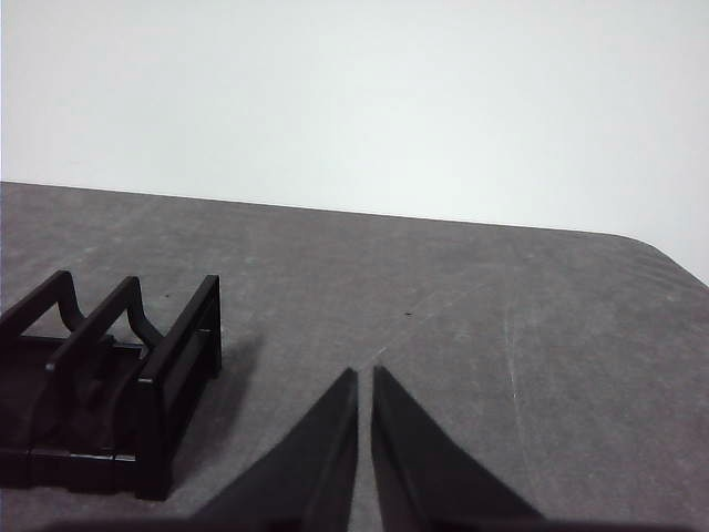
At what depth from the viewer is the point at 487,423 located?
0.345m

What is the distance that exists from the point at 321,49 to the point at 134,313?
1.501ft

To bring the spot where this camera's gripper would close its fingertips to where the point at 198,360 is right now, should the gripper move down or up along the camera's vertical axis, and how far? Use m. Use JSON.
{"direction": "down", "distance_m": 0.034}

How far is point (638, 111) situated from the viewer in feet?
2.220

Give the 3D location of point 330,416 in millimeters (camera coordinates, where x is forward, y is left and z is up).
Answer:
(95, 6, -29)

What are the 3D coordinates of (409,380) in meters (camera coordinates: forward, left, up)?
(0.380, -0.035, -0.089)

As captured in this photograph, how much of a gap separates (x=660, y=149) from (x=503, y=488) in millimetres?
761

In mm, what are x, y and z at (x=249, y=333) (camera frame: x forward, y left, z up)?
(419, 95, -58)

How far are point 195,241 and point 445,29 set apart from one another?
0.410m

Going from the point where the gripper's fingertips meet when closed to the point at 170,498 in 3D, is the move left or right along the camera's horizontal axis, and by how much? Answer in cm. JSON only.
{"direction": "left", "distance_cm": 10.4}

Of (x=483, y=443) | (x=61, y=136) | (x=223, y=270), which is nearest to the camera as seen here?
(x=483, y=443)

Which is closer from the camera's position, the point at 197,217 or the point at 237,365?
the point at 237,365

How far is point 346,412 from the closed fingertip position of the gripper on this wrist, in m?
0.027

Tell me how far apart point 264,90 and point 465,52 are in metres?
0.270

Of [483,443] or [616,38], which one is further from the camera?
[616,38]

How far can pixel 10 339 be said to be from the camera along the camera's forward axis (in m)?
0.274

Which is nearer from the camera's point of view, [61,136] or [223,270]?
[223,270]

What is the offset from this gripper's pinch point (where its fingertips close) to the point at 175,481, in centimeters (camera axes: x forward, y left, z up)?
(15.5, 10.5, -9.1)

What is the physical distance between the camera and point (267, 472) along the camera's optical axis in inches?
3.02

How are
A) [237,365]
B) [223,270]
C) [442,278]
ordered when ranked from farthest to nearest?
1. [442,278]
2. [223,270]
3. [237,365]

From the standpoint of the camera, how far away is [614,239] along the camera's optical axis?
741mm

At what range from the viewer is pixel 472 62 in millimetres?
655

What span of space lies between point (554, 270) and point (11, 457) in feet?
1.803

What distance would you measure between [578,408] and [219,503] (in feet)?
1.176

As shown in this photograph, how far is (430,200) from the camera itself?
0.730 meters

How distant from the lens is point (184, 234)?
23.75 inches

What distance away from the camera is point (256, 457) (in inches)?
11.79
